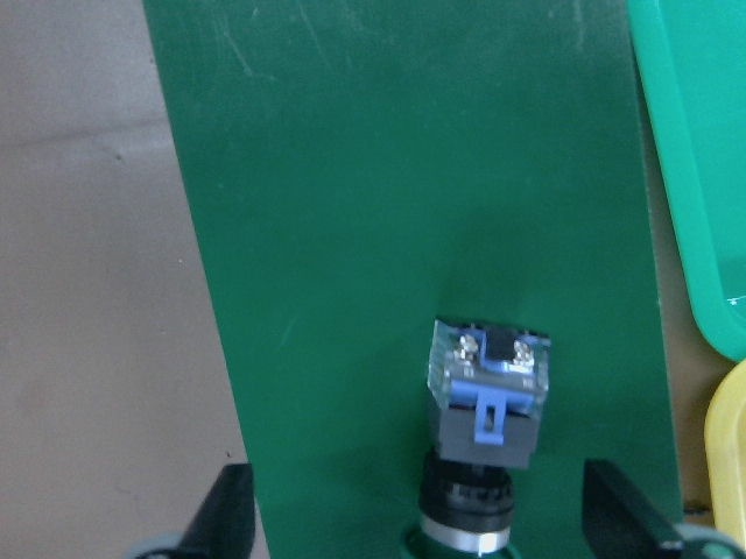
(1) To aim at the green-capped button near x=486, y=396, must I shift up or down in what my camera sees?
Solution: Up
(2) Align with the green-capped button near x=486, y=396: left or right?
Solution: Right
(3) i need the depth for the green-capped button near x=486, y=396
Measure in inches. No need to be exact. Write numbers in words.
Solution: Six inches
